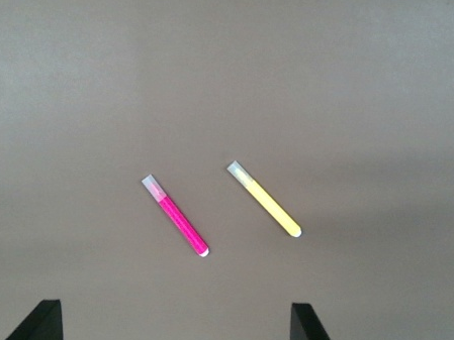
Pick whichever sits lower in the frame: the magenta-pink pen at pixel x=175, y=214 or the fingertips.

the fingertips

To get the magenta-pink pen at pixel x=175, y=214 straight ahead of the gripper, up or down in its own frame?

down

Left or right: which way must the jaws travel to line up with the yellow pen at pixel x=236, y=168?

right

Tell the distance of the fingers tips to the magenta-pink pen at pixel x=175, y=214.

356 millimetres

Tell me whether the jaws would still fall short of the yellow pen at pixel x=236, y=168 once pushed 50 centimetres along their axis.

no

